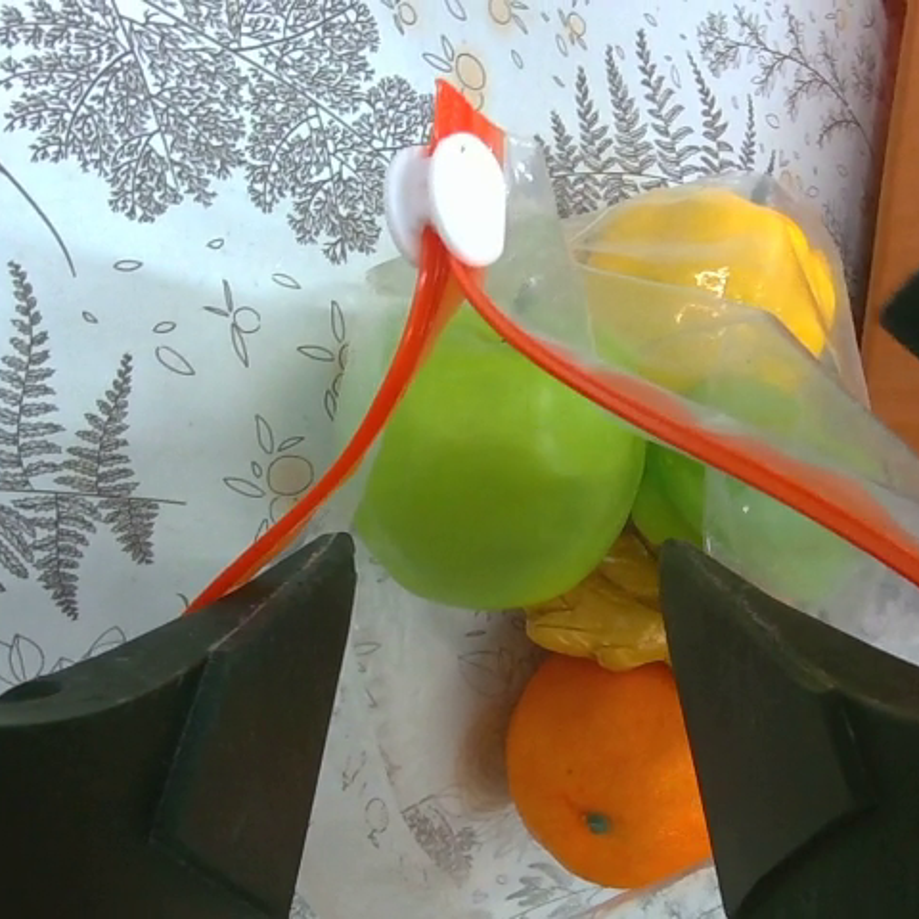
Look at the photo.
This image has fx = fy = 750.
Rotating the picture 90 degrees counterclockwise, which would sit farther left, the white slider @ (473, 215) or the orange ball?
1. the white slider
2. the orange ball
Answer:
1
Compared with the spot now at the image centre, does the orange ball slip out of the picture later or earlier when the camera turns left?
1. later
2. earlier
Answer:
2
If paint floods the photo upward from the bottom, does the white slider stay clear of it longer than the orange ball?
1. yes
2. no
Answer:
1
